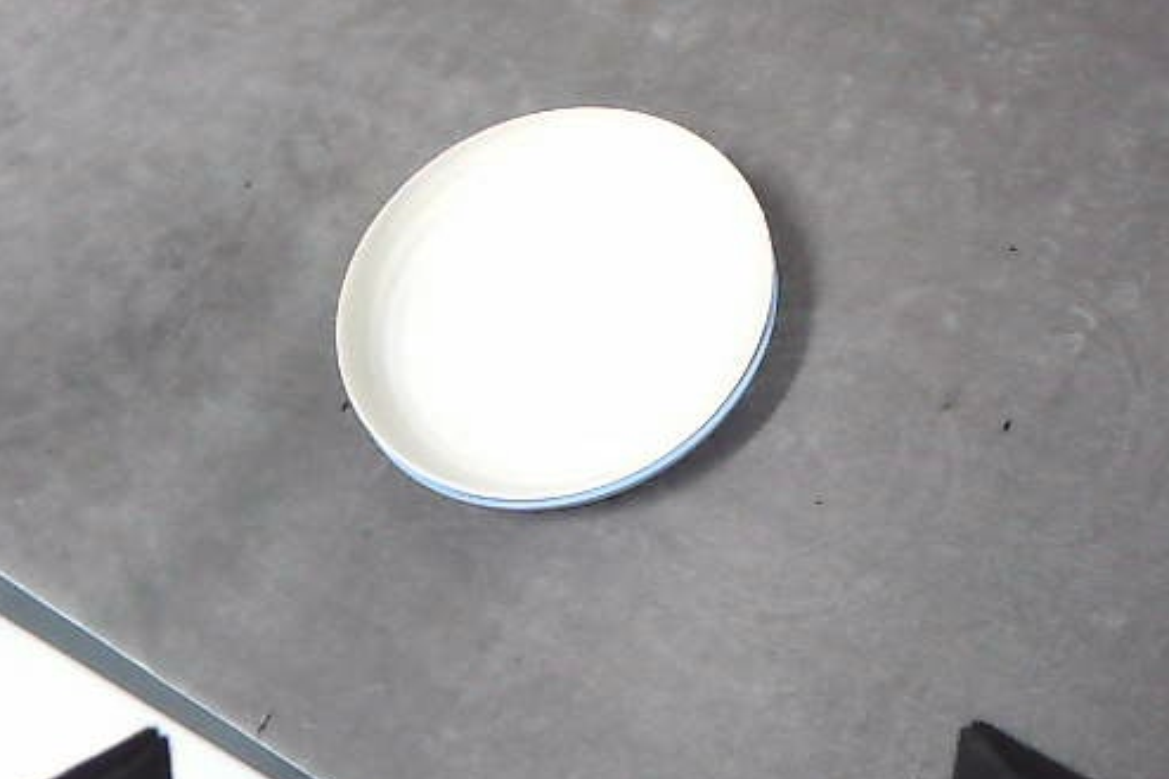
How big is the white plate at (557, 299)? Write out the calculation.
Actual size: about 20.0 cm
Opposite edges: (356, 409), (758, 208)
Size in pixels = sqrt((758 - 356)^2 + (409 - 208)^2) = 449 px
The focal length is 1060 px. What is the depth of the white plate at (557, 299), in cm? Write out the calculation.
Depth = focal length * actual size / size in pixels = 1060 * 20.0 / 449 = 47.2 cm
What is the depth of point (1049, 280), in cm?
45.0
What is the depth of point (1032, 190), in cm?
47.1
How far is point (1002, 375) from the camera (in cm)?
43.7
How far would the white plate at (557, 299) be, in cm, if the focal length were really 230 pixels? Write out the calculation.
Depth = focal length * actual size / size in pixels = 230 * 20.0 / 449 = 10.2 cm
